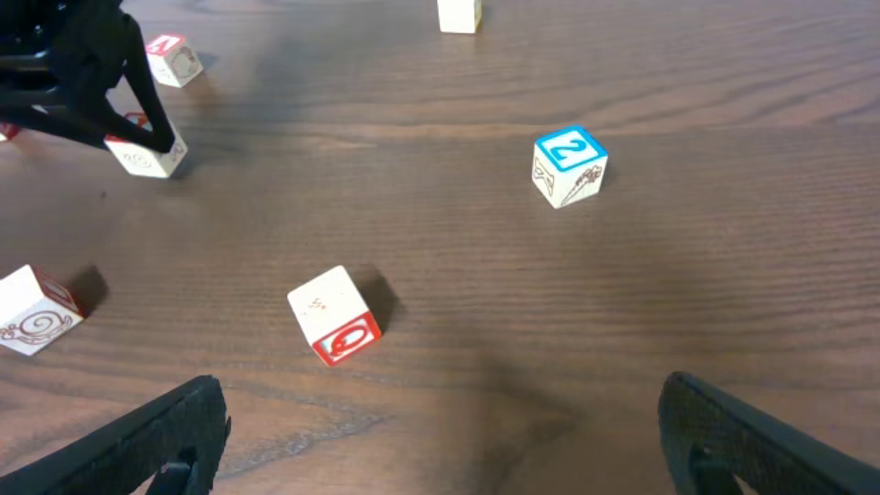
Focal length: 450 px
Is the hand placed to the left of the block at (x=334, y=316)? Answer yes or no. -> no
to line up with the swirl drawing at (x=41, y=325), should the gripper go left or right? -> left
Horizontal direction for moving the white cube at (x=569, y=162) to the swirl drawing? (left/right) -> left
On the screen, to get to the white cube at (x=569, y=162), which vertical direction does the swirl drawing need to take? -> up
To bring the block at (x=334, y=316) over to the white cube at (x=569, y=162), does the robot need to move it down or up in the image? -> up
